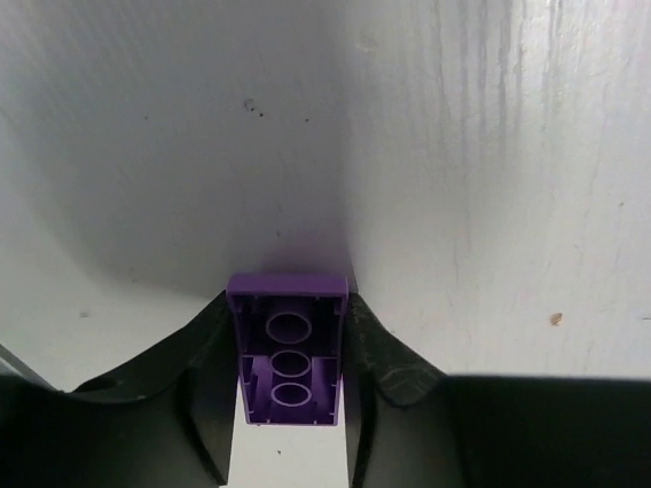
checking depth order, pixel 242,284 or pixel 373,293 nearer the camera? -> pixel 242,284
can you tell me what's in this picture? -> a black gripper is holding a purple toy brick with its hollow underside showing, over a scuffed whitish surface with a few small specks on it.
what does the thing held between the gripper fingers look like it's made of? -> hard, shiny plastic
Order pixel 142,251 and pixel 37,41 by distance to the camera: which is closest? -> pixel 37,41
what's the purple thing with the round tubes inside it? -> it's a toy building brick, like a lego or duplo piece, seen from its hollow underside.
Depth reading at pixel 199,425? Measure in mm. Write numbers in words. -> eighty-six millimetres
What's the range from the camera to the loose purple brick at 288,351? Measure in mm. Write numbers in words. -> one hundred thirty-five millimetres
